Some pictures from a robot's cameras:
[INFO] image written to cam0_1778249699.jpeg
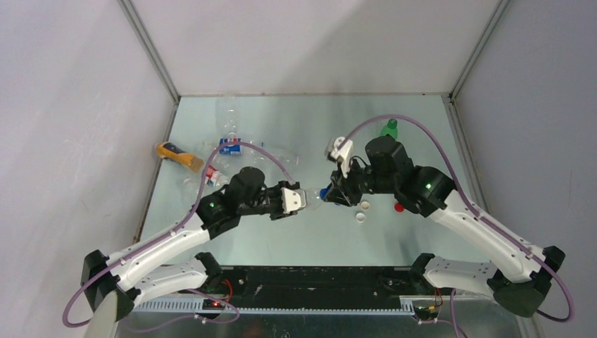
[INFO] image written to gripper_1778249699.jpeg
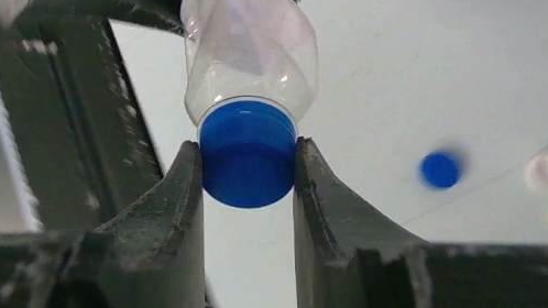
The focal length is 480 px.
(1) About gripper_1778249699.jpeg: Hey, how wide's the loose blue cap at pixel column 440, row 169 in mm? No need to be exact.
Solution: 33
